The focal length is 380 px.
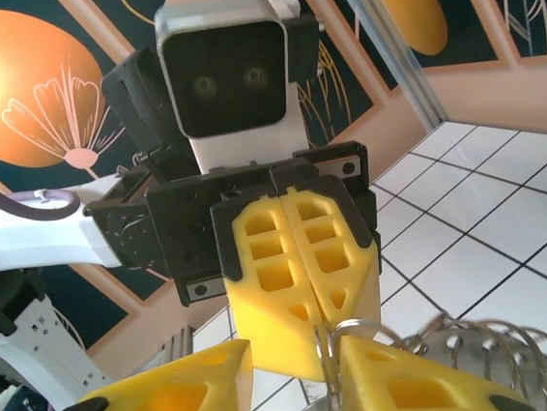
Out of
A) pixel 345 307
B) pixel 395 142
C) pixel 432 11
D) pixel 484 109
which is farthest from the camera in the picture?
pixel 395 142

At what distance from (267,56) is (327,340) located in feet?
0.311

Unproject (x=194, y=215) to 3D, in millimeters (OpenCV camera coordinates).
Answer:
(-33, 4, 162)

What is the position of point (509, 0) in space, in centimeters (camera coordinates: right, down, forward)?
(30.3, -26.3, 48.1)

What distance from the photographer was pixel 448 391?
0.212ft

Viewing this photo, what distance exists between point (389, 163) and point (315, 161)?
2.360 feet

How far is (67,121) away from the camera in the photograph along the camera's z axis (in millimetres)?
711

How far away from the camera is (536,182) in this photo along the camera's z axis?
491mm

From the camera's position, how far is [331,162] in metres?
0.178

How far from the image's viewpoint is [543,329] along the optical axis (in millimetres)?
348

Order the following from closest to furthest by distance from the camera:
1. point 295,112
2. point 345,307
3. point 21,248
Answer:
point 345,307 < point 295,112 < point 21,248

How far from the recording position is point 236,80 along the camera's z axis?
0.137 m

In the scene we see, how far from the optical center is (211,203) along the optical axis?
0.161 m

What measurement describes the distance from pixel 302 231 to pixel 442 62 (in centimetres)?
69.5

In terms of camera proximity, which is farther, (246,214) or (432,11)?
(432,11)

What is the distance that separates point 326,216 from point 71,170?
0.726m

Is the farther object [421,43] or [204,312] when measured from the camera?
[204,312]

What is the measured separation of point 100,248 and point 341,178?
0.631 feet

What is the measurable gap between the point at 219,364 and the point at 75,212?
0.822 feet

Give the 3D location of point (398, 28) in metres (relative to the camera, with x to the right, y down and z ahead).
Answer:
(0.244, -0.345, 0.742)

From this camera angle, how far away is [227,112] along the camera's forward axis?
5.70 inches

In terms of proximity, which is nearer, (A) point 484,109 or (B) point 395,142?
(A) point 484,109

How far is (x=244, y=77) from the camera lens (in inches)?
5.38
